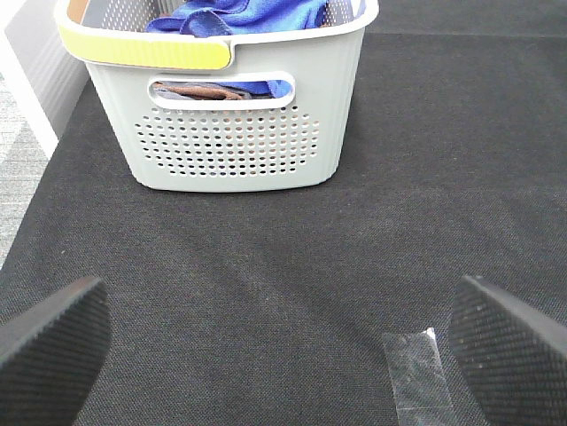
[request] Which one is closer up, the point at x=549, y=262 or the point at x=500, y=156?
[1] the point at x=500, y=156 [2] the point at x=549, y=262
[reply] 2
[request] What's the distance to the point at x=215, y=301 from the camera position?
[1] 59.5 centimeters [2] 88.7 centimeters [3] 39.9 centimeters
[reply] 3
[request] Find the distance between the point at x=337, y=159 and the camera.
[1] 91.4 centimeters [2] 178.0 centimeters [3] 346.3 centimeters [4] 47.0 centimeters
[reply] 4
